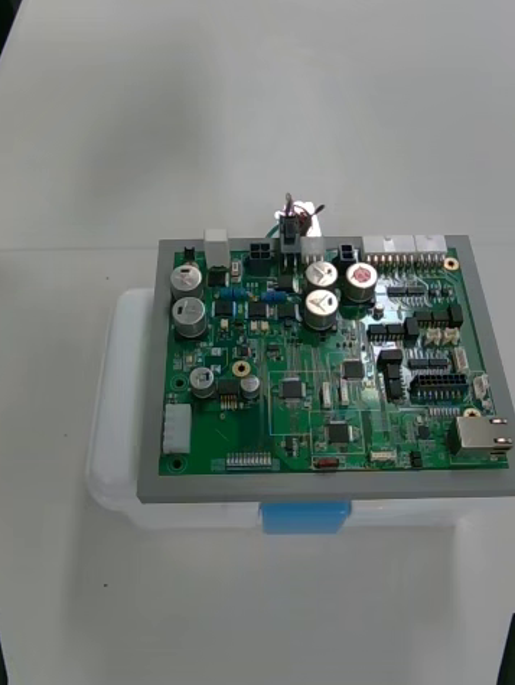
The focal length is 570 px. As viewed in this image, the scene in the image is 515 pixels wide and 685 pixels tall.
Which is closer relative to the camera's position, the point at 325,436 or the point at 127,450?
the point at 325,436

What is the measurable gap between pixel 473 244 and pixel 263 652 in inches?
15.83

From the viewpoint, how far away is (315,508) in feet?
1.007

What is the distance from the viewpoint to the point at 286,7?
30.35 inches

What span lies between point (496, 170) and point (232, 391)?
1.492 feet

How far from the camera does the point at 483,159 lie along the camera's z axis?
608mm

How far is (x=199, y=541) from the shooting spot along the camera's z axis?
1.303ft

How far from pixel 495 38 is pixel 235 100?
357mm

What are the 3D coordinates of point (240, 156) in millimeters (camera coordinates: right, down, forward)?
(-19, -199, 611)

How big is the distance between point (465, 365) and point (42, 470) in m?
0.310

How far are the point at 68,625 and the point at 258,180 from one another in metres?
0.437

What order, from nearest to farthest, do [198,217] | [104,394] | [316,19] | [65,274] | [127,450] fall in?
[127,450] < [104,394] < [65,274] < [198,217] < [316,19]

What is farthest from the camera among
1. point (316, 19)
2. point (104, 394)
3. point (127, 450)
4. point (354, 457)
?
point (316, 19)

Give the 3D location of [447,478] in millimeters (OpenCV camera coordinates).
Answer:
(93, 66, 274)

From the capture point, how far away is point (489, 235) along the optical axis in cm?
54.9

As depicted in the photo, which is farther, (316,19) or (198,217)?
(316,19)

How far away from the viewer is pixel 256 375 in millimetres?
301

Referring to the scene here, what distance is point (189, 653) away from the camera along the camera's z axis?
359mm

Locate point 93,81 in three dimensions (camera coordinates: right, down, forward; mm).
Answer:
(-198, -314, 686)

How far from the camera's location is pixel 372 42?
2.382ft

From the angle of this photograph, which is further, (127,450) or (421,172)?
(421,172)

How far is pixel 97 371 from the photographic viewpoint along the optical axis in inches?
18.51

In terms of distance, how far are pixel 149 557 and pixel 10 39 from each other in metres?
0.687
